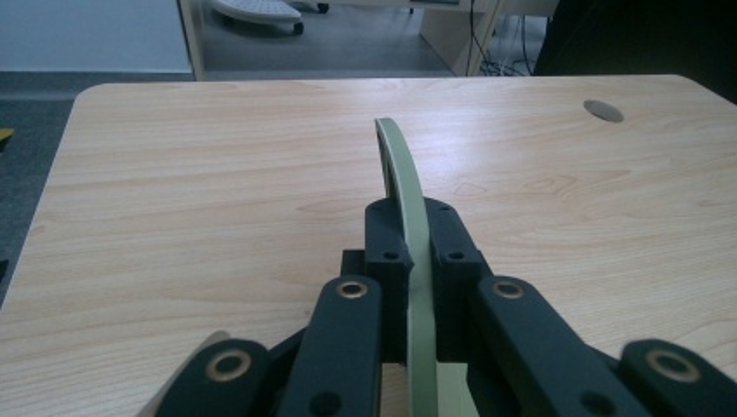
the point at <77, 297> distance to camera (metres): 0.20
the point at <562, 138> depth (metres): 0.39
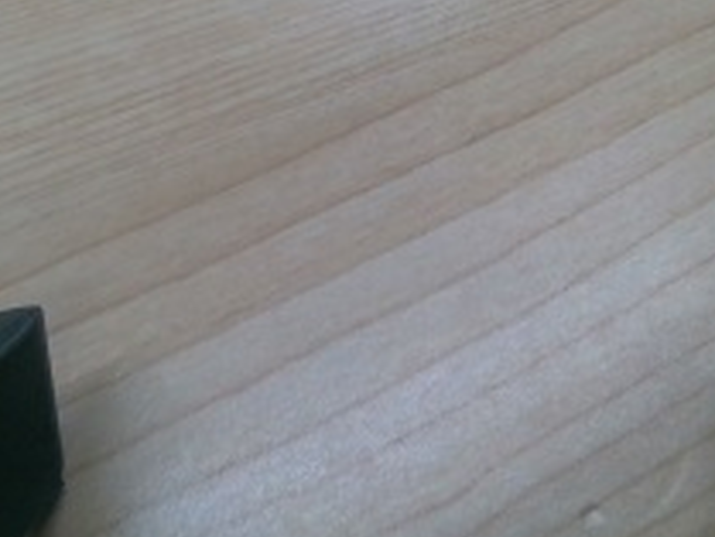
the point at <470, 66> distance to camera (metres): 0.13
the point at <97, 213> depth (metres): 0.11
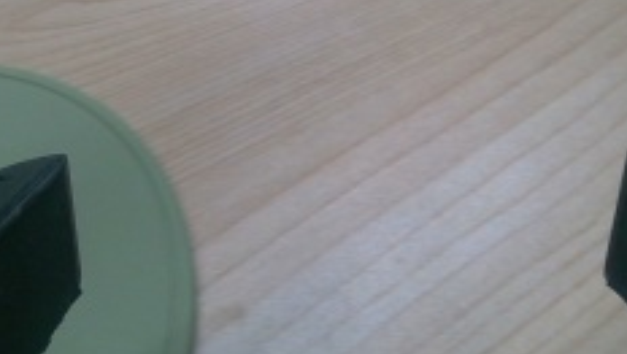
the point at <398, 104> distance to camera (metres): 0.18
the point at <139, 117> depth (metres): 0.17
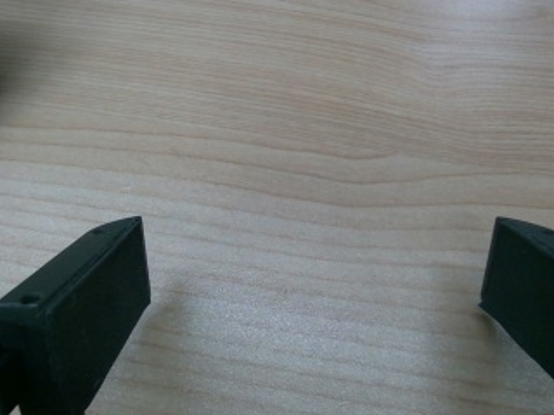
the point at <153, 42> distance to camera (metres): 0.16
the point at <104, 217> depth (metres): 0.12
